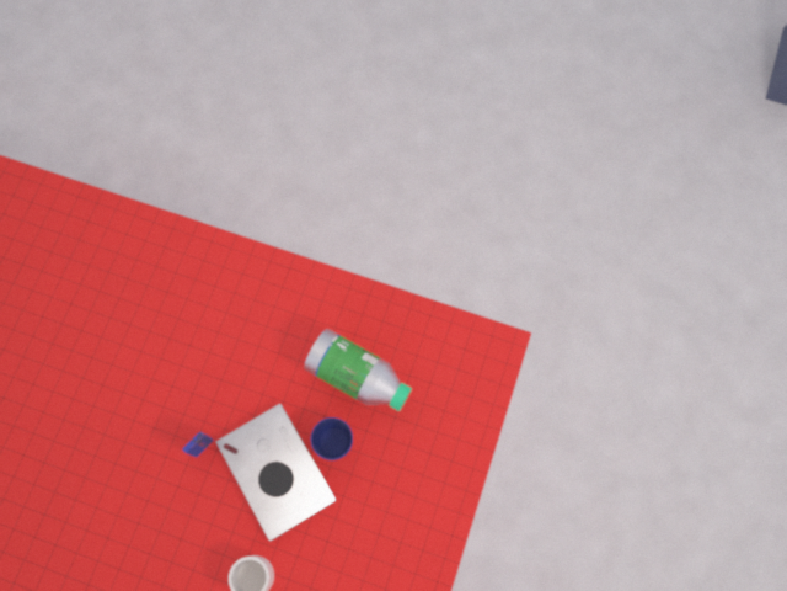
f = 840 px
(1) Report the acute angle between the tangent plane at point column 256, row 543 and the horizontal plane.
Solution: 0°
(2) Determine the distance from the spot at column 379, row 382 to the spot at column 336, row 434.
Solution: 8.6 centimeters
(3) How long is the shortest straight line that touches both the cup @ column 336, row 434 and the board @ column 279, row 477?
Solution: 1.0 centimeters
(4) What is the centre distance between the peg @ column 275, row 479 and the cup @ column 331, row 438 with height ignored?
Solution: 7.5 centimeters
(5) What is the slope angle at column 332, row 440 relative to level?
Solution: 0°
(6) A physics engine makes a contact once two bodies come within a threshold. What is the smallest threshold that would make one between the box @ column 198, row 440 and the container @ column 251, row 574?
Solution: 12.5 centimeters
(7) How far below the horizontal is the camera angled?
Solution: 74°
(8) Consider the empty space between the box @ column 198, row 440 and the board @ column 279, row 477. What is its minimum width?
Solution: 0.5 centimeters
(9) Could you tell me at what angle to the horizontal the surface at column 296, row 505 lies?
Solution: 0°
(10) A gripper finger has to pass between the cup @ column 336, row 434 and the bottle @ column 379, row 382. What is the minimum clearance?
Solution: 2.9 centimeters
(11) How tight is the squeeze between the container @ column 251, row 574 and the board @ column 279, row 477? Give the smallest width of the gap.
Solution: 1.9 centimeters
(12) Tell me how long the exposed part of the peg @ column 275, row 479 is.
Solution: 1.2 centimeters
